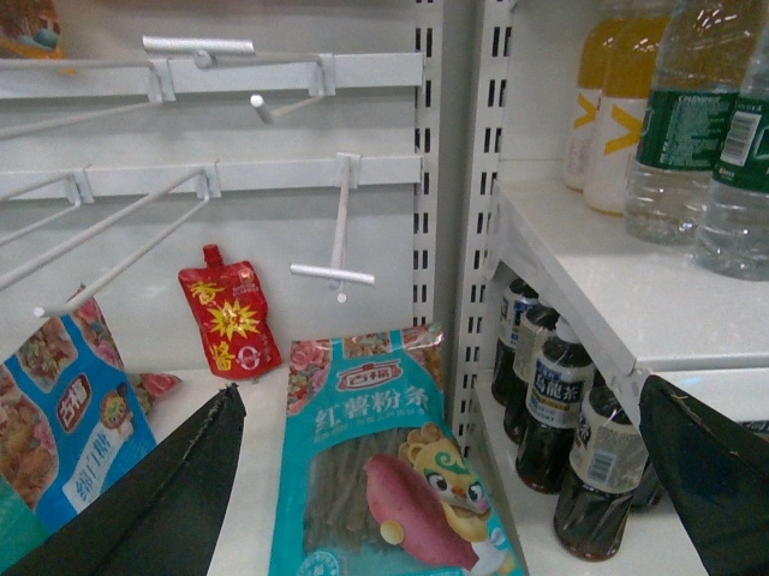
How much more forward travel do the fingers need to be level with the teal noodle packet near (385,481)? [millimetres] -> The teal noodle packet near (385,481) lies ahead of the gripper tips, along the gripper axis, by 203 millimetres.
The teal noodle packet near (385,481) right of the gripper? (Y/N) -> N
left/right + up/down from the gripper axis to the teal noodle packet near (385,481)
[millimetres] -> In the gripper's frame, pointing the fingers straight at the teal noodle packet near (385,481) calls for a shift of 15 millimetres to the left and 276 millimetres down.
